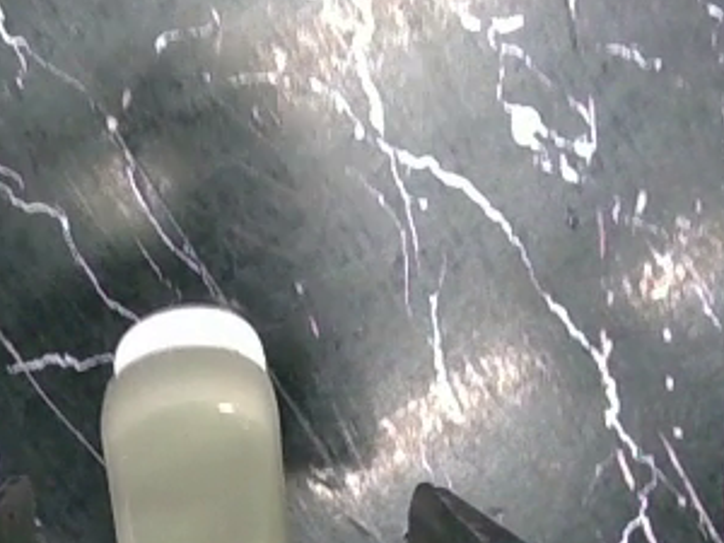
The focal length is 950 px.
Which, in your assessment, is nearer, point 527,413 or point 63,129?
point 63,129

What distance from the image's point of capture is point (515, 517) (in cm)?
20.6

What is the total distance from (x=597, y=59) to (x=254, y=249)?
2.96 inches

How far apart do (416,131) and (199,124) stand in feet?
0.138

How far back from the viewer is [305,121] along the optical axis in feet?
0.615

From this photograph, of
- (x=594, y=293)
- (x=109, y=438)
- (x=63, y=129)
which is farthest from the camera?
(x=594, y=293)

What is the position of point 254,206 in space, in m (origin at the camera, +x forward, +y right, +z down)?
(0.188, -0.021, -0.013)

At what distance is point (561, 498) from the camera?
20.7 centimetres

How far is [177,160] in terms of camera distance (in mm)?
184

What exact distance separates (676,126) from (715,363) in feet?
0.163

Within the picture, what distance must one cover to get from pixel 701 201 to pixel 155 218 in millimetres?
109

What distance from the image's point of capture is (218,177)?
18.6 centimetres

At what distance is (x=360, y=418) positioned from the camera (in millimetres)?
197

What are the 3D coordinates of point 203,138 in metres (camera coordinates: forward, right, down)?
(0.185, -0.031, -0.025)

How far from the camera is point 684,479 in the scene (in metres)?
0.211

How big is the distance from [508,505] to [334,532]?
0.124ft

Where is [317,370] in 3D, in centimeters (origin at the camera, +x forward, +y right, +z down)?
(19.4, -0.9, 2.0)

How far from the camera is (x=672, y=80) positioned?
0.650 feet

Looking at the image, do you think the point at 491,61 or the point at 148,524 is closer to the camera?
the point at 148,524

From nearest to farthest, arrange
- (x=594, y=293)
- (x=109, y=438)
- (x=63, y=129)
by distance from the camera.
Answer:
(x=109, y=438) < (x=63, y=129) < (x=594, y=293)

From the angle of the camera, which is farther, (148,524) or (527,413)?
(527,413)

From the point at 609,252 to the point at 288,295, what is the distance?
2.58 inches

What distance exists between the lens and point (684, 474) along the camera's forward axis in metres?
0.210
